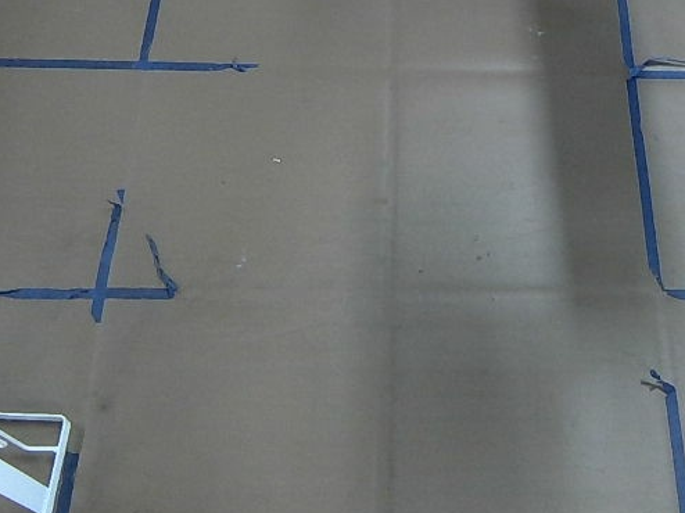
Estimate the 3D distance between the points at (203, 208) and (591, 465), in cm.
41.1
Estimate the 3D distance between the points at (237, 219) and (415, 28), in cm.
27.0
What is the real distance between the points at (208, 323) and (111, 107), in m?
0.25
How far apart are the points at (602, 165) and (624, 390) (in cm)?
21.6
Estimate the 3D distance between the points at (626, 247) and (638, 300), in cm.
5.1
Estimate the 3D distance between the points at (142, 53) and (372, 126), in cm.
24.7
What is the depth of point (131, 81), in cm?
94.9
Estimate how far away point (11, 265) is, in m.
0.85
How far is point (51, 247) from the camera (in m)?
0.86
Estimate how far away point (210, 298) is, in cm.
84.3
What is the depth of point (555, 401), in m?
0.81
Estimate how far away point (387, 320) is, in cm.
84.0
